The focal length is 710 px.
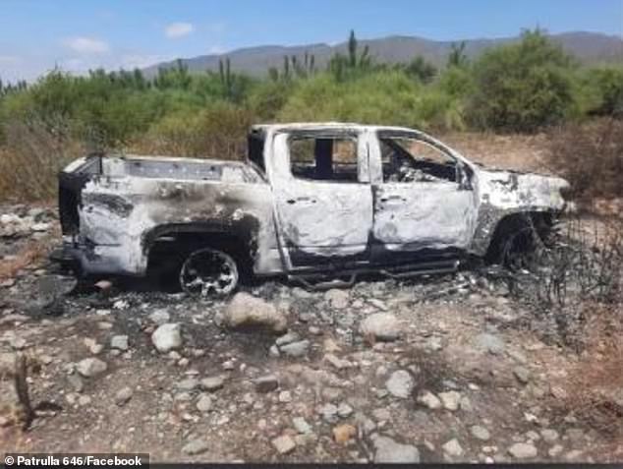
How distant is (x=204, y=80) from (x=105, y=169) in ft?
111

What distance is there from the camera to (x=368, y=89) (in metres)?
25.2

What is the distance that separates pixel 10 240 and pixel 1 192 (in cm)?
261

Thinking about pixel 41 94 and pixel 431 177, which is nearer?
pixel 431 177

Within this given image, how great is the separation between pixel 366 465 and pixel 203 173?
14.4 ft

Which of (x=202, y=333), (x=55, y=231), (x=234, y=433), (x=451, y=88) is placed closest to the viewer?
(x=234, y=433)

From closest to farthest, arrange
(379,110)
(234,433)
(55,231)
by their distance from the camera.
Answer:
1. (234,433)
2. (55,231)
3. (379,110)

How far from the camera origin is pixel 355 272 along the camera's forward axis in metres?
6.89

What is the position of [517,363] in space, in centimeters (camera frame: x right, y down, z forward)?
(155, 97, 536)

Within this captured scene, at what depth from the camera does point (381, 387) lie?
5.00 meters

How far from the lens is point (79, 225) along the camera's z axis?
6.14 metres

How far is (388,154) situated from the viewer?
7891 millimetres

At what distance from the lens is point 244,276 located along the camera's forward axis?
6.73m

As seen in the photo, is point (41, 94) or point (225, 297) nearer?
point (225, 297)

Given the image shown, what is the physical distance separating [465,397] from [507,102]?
1594cm

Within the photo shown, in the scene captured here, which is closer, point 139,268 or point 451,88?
point 139,268

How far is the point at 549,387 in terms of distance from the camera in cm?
505

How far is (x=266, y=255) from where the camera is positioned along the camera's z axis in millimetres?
6566

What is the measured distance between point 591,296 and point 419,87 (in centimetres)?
2120

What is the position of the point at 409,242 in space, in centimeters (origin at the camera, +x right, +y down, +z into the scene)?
(95, 8, 693)

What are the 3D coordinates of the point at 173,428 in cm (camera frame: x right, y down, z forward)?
(-88, 124, 455)

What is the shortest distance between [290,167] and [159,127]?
47.0 feet

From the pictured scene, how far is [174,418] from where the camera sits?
464 centimetres
